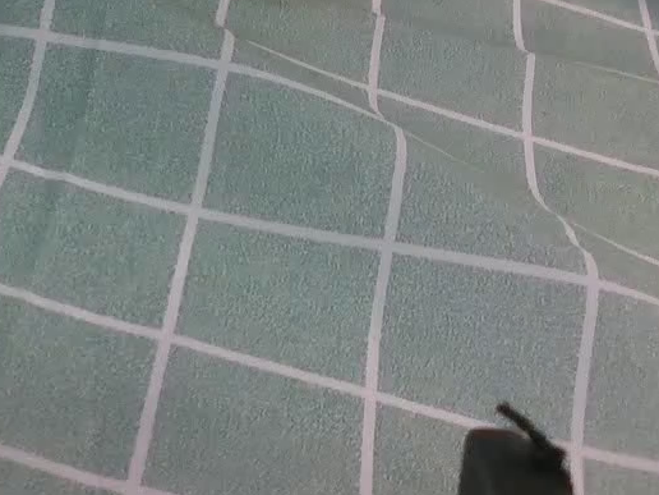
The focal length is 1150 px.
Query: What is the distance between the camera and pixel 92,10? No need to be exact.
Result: The depth is 12 inches.
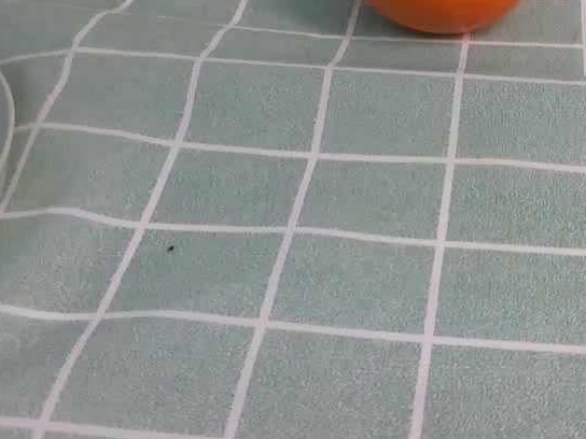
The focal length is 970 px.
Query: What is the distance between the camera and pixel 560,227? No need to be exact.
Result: The depth is 12 inches.
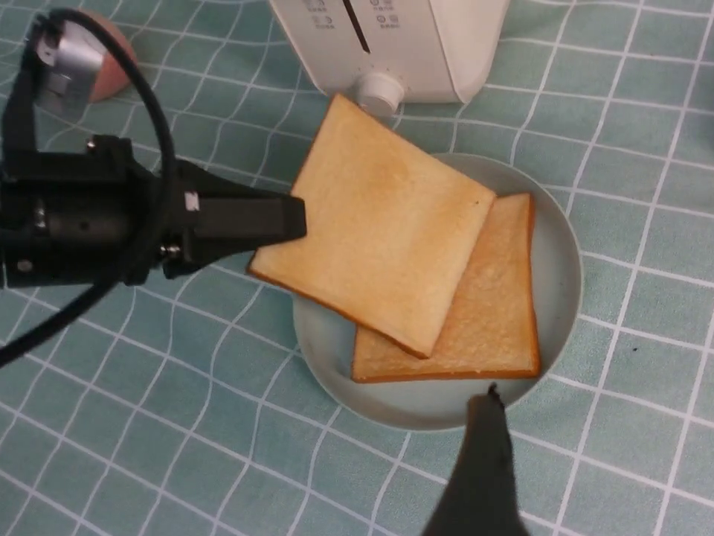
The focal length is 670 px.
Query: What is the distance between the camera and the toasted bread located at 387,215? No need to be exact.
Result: The depth is 17 inches.
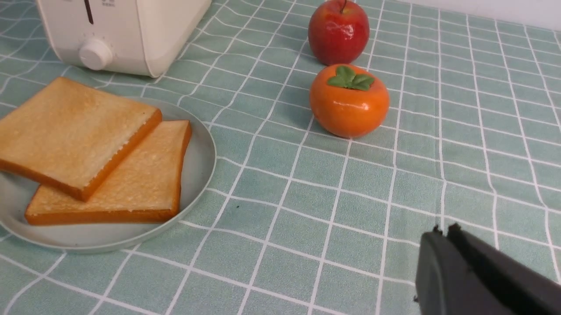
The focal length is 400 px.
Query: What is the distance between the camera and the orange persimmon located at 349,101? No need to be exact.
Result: The depth is 16 inches.
